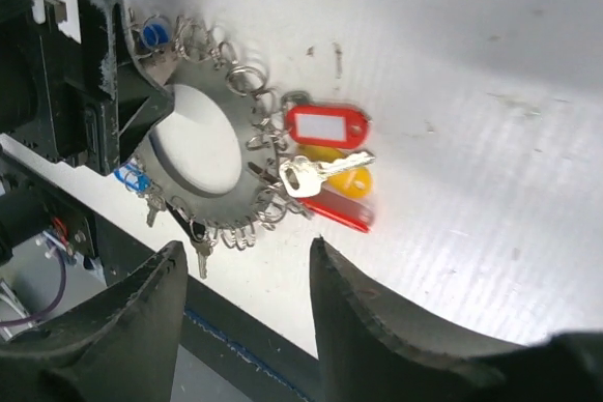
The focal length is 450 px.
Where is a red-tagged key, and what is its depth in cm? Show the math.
Location: (332, 126)
Opposite edges: (325, 146), (328, 106)
Span in pixels = sqrt((328 - 325)^2 + (146 - 106)^2) = 40 px
Real span: about 2.2 cm
Depth = focal length * real span / span in pixels = 450 * 2.2 / 40 = 24.8 cm
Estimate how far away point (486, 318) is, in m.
0.24
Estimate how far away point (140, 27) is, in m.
0.30
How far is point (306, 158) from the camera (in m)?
0.26
